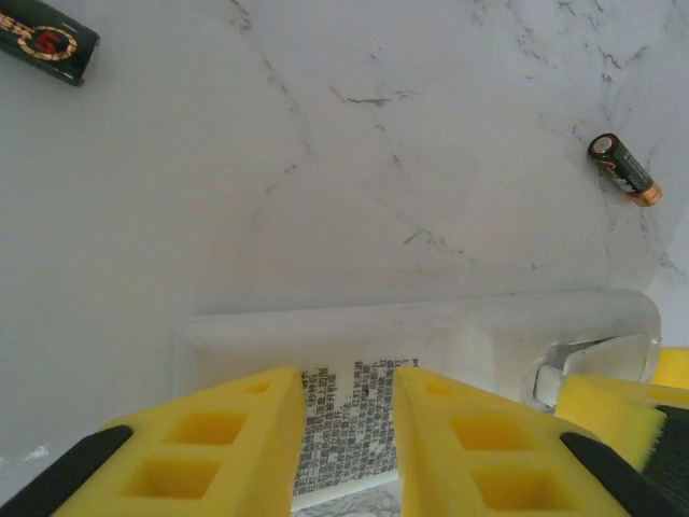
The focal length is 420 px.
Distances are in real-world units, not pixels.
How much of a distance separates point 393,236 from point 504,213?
4.6 centimetres

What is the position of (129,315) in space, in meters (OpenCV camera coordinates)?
(-0.045, 0.012, 0.089)

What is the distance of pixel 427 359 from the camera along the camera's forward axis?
0.109 m

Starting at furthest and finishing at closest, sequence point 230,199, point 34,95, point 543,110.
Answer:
point 543,110 → point 230,199 → point 34,95

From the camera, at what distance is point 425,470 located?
0.063 metres

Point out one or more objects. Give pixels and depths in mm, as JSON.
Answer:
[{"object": "face-down remote", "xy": [431, 324], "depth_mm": 110}]

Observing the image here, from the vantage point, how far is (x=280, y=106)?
0.097 m

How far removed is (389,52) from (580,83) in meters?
0.083

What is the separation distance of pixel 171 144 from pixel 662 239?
218 mm

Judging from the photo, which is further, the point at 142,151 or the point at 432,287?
the point at 432,287

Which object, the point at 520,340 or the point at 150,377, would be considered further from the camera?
the point at 520,340

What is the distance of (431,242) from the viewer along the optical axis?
12.7cm

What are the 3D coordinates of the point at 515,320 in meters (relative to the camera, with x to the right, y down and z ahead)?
(0.050, 0.019, 0.123)

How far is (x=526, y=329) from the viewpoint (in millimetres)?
125

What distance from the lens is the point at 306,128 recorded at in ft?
0.331

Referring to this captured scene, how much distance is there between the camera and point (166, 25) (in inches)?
3.25

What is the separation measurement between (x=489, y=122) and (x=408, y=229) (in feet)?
0.142

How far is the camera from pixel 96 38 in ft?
0.233
